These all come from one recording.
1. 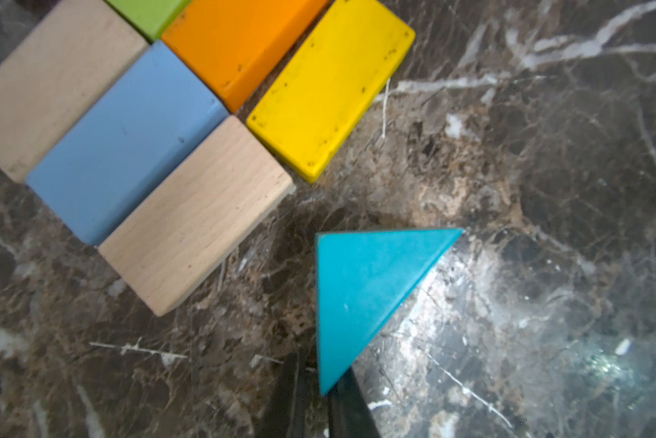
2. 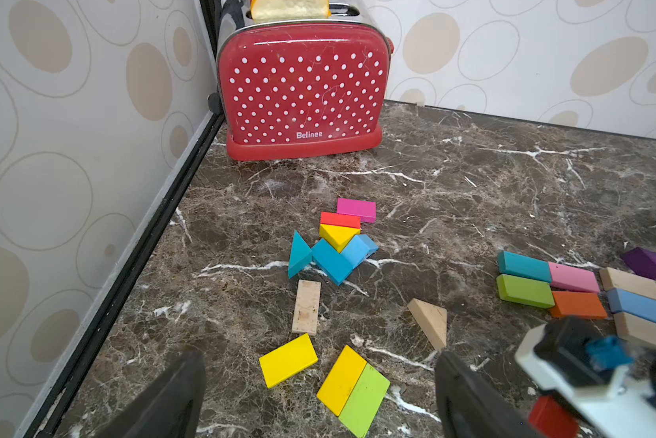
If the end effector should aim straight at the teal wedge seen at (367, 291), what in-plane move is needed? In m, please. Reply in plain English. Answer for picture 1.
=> 0.014 m right and 0.039 m up, roughly.
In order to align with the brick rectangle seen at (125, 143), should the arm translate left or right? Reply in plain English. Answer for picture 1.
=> I'd say left.
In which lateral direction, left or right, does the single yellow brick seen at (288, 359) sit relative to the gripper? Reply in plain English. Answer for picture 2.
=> Easy: left.
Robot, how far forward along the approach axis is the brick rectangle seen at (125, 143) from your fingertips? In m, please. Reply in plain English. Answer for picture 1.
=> 0.023 m forward.
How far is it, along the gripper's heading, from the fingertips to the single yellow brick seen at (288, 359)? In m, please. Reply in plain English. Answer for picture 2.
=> About 0.135 m along the axis.
